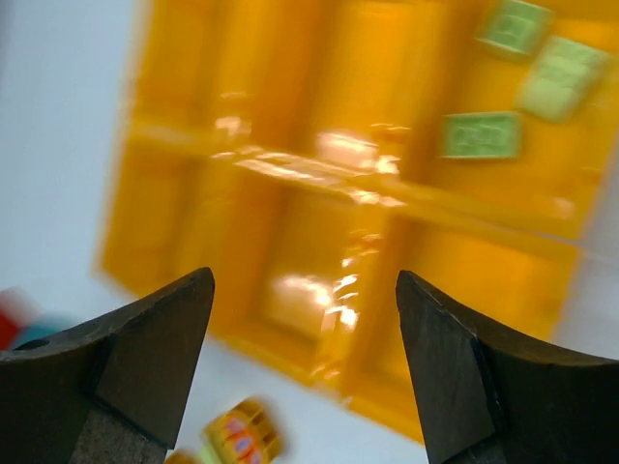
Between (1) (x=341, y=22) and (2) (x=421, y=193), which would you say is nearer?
(2) (x=421, y=193)

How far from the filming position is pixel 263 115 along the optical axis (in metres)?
0.29

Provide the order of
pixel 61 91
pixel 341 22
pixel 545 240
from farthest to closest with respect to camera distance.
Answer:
1. pixel 61 91
2. pixel 341 22
3. pixel 545 240

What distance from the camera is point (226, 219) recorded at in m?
0.29

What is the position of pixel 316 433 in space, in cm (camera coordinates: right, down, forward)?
(-0.1, 19.3, 35.8)

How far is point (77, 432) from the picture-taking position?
69mm

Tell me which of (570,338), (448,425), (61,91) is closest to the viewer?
(448,425)

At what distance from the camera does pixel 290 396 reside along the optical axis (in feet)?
1.21

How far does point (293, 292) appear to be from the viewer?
0.36 m

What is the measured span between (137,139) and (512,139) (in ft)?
0.99

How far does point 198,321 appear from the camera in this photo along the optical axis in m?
0.13

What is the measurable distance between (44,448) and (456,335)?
0.08 meters

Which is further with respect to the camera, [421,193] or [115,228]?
[115,228]

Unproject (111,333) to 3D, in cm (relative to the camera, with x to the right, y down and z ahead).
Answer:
(-4.5, 2.3, 8.3)

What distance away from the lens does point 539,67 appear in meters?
0.26

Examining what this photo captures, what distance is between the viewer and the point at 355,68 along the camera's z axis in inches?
12.79

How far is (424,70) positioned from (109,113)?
1.264 ft

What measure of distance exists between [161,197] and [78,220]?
185 mm

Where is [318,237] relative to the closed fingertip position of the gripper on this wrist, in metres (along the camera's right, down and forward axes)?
(0.006, -0.012, 0.196)

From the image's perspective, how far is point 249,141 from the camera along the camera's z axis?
283mm

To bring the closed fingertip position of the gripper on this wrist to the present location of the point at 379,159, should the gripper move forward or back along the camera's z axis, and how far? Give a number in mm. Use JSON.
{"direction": "forward", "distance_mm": 97}

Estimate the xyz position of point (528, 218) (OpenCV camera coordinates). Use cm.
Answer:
(12.0, -0.6, 21.5)

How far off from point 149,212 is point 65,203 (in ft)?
0.68

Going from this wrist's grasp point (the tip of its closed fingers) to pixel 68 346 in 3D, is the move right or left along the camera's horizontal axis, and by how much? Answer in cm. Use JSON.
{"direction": "left", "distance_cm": 4.3}

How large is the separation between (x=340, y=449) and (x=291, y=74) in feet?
1.09

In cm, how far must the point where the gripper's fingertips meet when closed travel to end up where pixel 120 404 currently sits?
8.0

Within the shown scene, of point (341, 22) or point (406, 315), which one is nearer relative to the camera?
point (406, 315)
